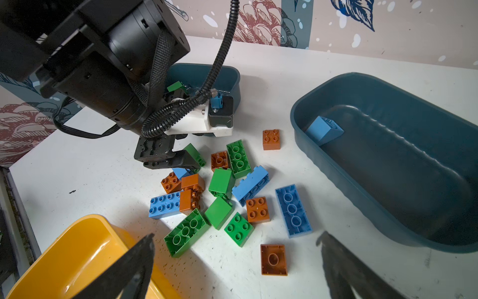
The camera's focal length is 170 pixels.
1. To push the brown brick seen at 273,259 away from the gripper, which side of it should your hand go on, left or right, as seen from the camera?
left
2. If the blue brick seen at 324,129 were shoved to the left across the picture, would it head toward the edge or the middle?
the middle
